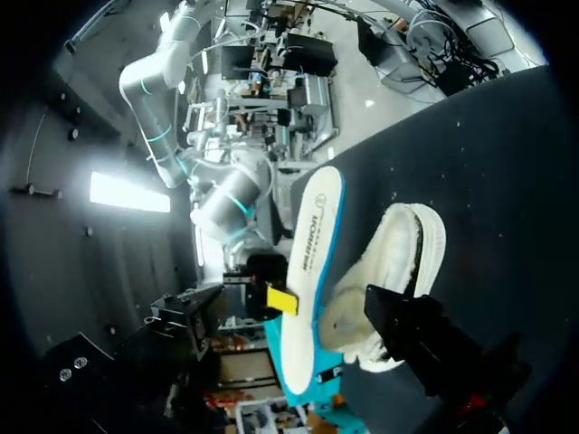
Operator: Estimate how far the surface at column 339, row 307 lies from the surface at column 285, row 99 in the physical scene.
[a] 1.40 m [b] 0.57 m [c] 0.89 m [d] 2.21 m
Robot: [d]
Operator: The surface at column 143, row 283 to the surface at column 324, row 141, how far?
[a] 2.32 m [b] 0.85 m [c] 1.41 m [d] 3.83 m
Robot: [d]
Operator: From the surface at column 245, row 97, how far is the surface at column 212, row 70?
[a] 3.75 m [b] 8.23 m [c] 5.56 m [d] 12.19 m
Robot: [a]
